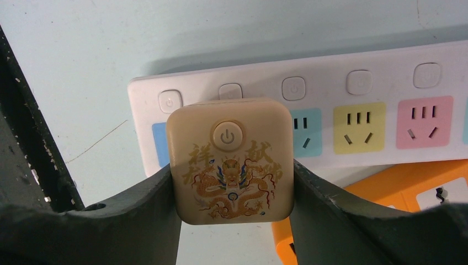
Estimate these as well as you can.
Suppose the white plastic power strip stays put and the rounded-square beige plug gets nudged away from it. Seen from the camera, does the rounded-square beige plug slide left or right?
A: left B: right

A

First claim: the white plastic power strip is nearer the camera than the rounded-square beige plug. Second claim: the rounded-square beige plug is nearer the camera than the white plastic power strip. Which is true, the first claim or the second claim?
A: the first claim B: the second claim

B

If the rounded-square beige plug is handed over to where the white plastic power strip sits, which way does it travel in the image, left or right?
A: left B: right

B

Suppose you list the objects from nearest to farthest relative to the camera. Is the rounded-square beige plug listed later than the white plastic power strip?
A: yes B: no

B

Turn the image a quarter turn anticlockwise: which of the white plastic power strip or the rounded-square beige plug is then nearer the left-hand edge?
A: the rounded-square beige plug B: the white plastic power strip

B

